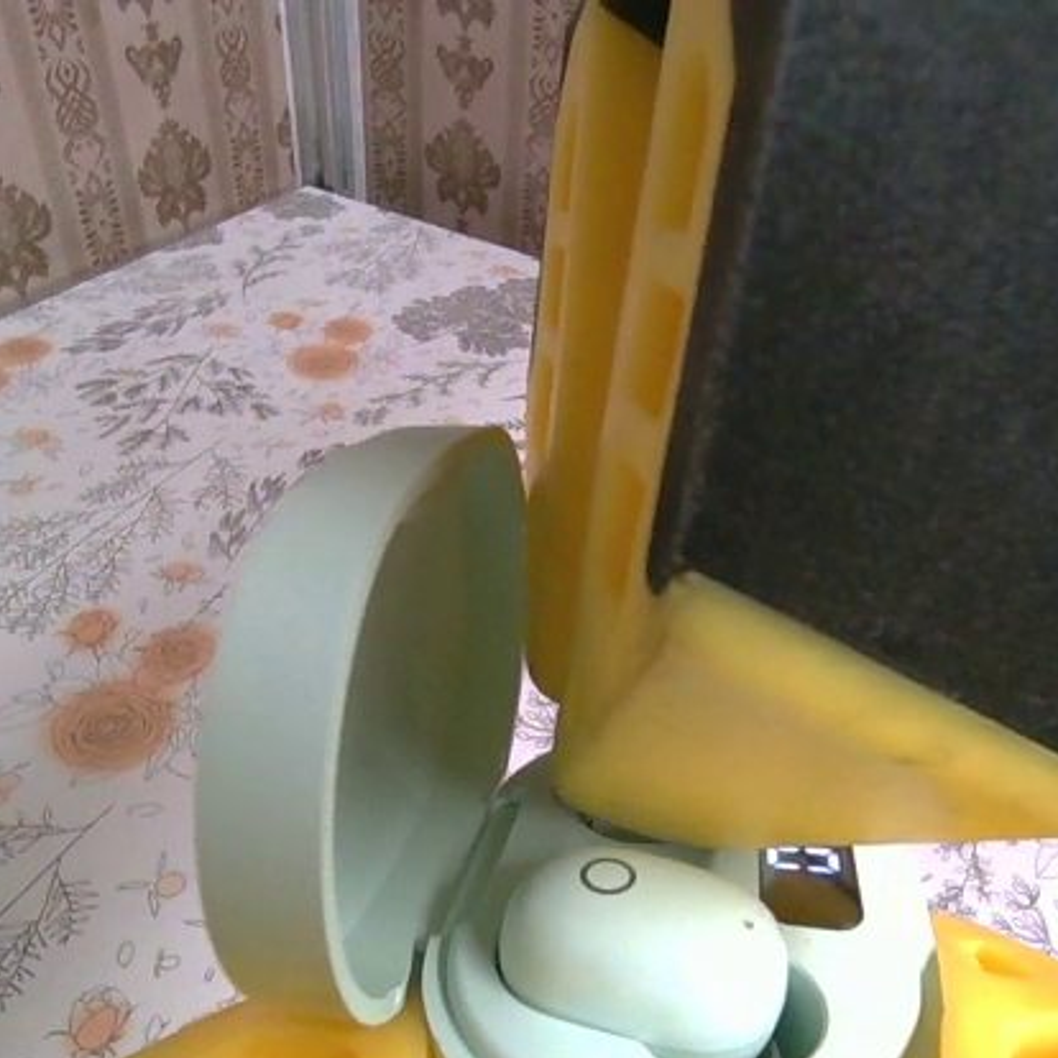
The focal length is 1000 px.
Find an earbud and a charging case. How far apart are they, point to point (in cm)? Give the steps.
Earbud: pixel (632, 944), depth ≈ 6.7 cm
Charging case: pixel (371, 836), depth ≈ 7.6 cm
Gap in the image plane ≈ 2.1 cm
Depth gap = 7.6 - 6.7 = 0.9 cm
Total distance = √(gap in the image plane² + depth gap²) = √(2.1² + 0.9²) = 2.3 cm
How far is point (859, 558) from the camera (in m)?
0.050
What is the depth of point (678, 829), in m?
0.076
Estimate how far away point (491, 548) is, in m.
0.093
